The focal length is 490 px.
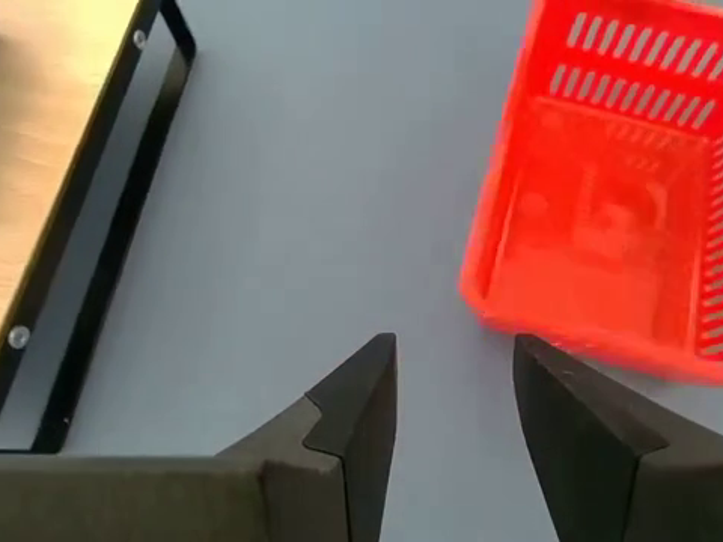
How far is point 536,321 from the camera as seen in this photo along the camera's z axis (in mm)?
156

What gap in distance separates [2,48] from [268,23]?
0.117 m

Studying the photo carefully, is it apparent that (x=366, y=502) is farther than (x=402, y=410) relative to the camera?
No

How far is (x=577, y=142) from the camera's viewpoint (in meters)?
0.222

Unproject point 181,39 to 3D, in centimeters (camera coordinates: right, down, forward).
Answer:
(-8.7, -11.2, 24.5)

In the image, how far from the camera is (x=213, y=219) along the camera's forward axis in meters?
0.222

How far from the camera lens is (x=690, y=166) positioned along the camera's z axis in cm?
21.4

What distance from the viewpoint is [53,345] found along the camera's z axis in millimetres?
205

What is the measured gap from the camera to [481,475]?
176 mm

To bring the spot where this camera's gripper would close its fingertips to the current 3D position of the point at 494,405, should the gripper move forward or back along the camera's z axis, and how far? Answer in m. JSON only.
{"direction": "forward", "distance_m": 0.076}

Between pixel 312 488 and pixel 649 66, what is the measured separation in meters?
0.233

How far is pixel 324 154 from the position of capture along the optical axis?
0.231 m

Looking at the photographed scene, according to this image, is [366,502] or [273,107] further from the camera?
[273,107]

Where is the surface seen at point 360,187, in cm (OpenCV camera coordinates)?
(0.0, -3.8, 22.3)

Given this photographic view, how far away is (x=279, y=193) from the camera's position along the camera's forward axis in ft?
0.737

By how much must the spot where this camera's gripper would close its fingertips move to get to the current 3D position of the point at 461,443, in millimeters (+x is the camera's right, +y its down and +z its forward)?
(17, 45, 72)

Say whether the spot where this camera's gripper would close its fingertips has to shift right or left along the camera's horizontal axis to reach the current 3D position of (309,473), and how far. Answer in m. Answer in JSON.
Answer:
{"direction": "left", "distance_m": 0.026}

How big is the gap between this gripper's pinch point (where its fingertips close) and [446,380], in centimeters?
8.5

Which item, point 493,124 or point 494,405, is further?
point 493,124

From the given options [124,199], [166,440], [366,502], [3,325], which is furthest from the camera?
[124,199]

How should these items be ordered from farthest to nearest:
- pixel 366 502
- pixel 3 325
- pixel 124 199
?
1. pixel 124 199
2. pixel 3 325
3. pixel 366 502

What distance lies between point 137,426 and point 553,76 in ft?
0.766

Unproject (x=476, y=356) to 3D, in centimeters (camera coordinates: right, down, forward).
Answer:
(4.6, 3.4, 19.2)

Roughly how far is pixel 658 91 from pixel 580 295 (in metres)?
0.105

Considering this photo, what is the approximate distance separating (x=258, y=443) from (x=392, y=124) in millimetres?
197

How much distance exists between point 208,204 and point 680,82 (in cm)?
21.9

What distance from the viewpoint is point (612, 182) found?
0.214 metres
